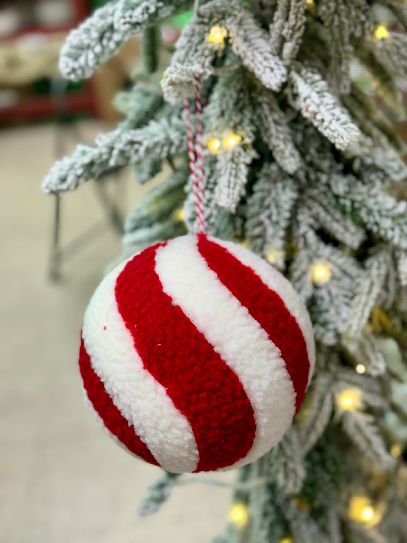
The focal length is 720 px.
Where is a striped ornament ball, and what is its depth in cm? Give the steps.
Pixel: (196, 354)
Edge pixels: (180, 237), (211, 470)
Span in pixels = sqrt((211 - 180)^2 + (470 - 237)^2) = 235 px
Real span: about 11.4 cm
Distance = focal length * real span / span in pixels = 720 * 11.4 / 235 = 34.9 cm
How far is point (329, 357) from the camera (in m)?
0.50
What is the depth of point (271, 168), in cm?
44.2
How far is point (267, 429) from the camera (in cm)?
35.3
